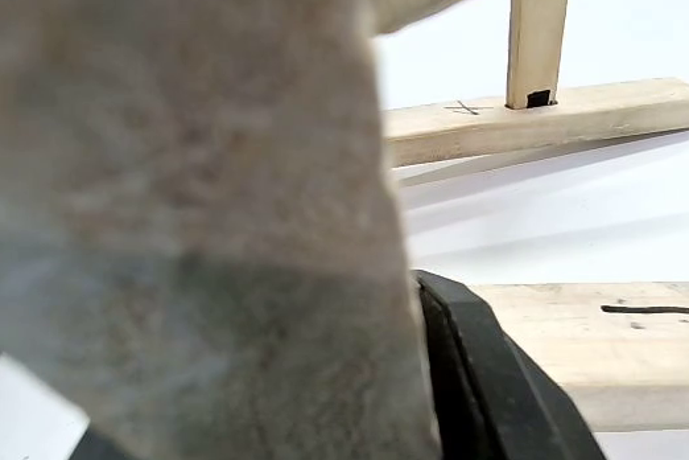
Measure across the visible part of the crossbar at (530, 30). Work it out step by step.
Physical size ≈ 2.9 cm
Opposite edges: (510, 30), (564, 32)
Apparent size = √((564 − 510)² + (32 − 30)²) = 54 px
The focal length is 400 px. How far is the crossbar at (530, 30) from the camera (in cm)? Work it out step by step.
Depth = focal length × physical size ÷ apparent size = 400 × 2.9 ÷ 54 = 21.5 cm
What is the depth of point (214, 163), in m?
0.043
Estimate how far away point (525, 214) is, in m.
0.198
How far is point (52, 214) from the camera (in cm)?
4.1
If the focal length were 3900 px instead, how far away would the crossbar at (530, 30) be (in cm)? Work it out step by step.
Depth = focal length × physical size ÷ apparent size = 3900 × 2.9 ÷ 54 = 209.4 cm
